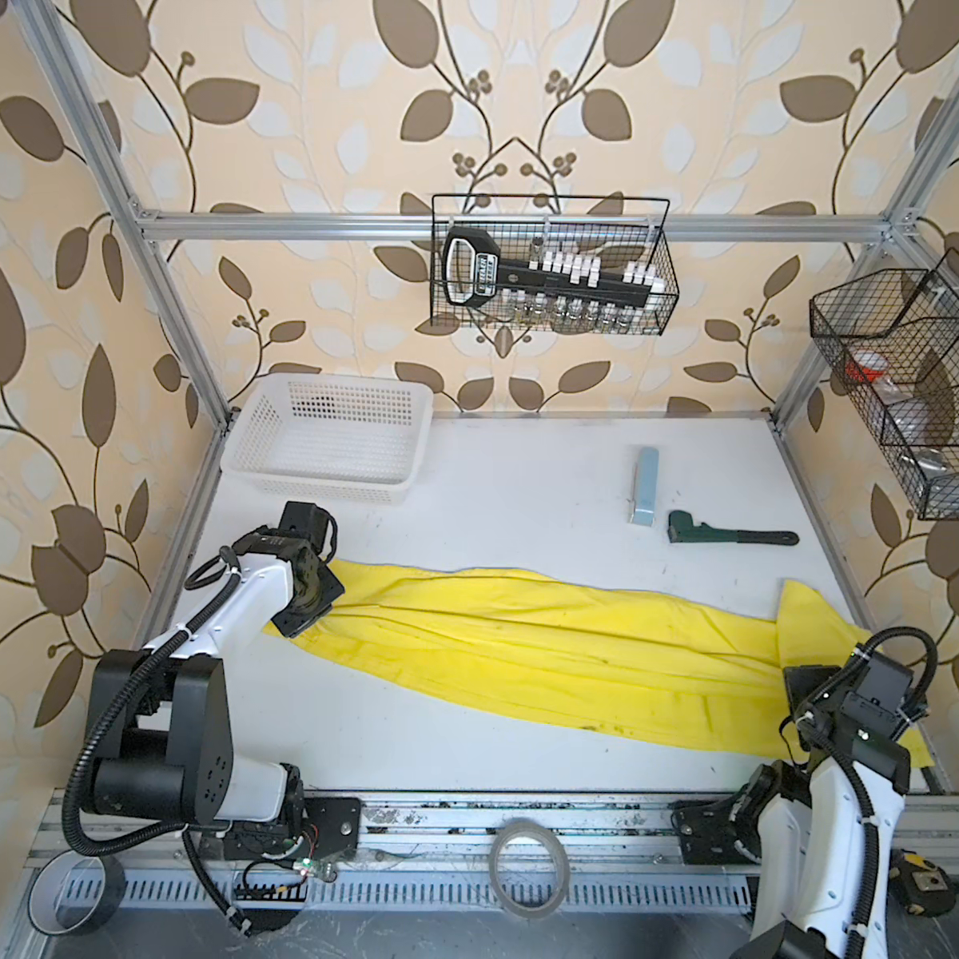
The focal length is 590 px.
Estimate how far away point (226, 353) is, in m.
1.147
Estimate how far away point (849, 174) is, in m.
0.890
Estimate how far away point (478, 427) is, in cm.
123.7
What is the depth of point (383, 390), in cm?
115.8
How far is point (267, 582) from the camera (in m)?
0.587
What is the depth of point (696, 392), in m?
1.229
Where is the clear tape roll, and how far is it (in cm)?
(523, 827), 78.4 cm
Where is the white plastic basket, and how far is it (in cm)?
(301, 436), 118.1 cm
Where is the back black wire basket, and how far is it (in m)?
(595, 263), 0.831 m
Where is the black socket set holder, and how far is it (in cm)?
(475, 268), 86.2 cm
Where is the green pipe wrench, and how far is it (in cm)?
(680, 527), 103.3 cm
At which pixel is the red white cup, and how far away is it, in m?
(867, 367), 0.826 m
